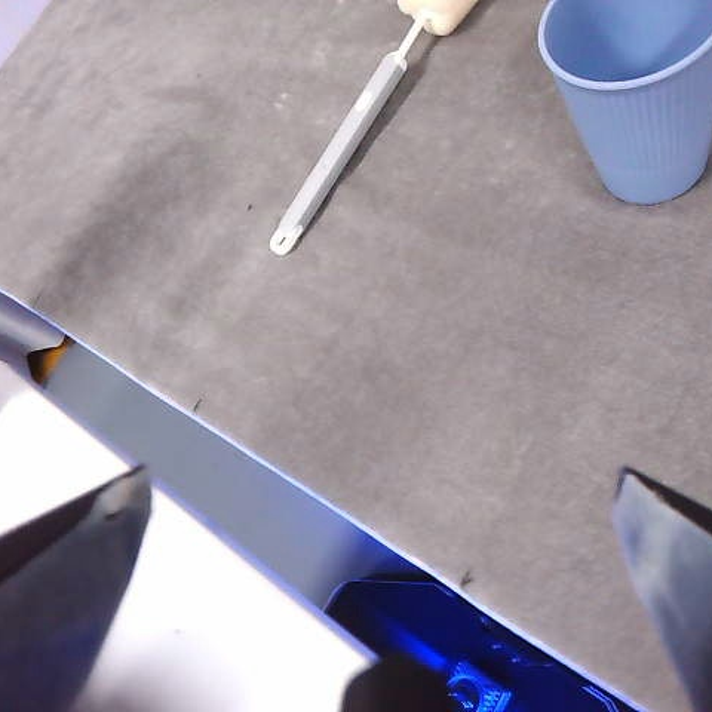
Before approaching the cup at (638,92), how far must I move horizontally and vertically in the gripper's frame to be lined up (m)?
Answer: right: 0.107 m and up: 0.073 m
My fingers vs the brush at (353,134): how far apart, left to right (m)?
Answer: left: 0.023 m
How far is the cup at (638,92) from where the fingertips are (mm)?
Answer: around 230 mm
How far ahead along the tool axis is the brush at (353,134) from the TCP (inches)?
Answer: around 15.1 in
